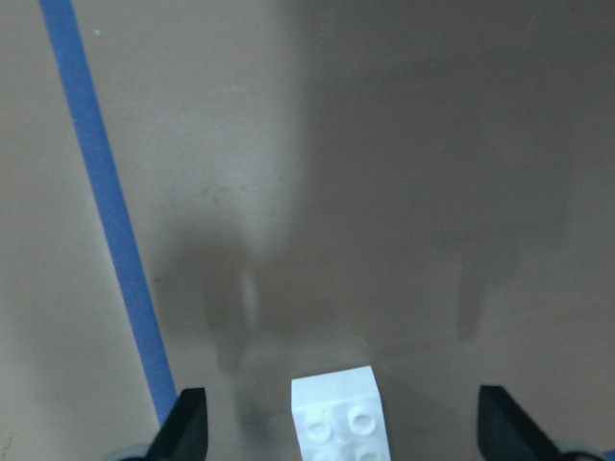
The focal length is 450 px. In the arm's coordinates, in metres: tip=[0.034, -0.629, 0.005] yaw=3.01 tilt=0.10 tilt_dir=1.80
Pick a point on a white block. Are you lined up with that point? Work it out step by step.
White block: pixel (338, 417)
Where the gripper would land: (343, 388)
Error right in the image ≈ -0.002 m
Error up in the image ≈ -0.009 m
Image right, in the arm's axes = (cos(yaw), sin(yaw)) = (cos(3.01), sin(3.01)) = (-0.991, 0.131)
Image up, in the arm's axes = (-sin(yaw), cos(yaw)) = (-0.131, -0.991)
Move = error right × image right + error up × image up = -0.002 × (-0.991, 0.131) + (-0.009) × (-0.131, -0.991) = (0.003, 0.009) m
New position = tip + move = (0.034, -0.629) + (0.003, 0.009) = (0.037, -0.620) m
Length of the move = √(0.003² + 0.009²) = 0.009 m
Lined up (within 0.02 m)? 0.009 < 0.02, so yes
